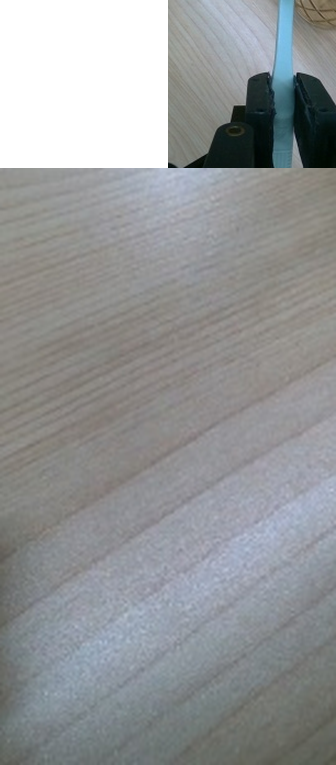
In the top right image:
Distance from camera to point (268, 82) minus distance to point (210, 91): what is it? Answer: -10.6cm
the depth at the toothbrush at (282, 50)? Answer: 9.9cm
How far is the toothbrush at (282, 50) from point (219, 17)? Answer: 13.6cm
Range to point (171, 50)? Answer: 21.4cm
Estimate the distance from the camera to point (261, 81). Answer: 9.8cm
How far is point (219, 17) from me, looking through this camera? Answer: 21.9cm
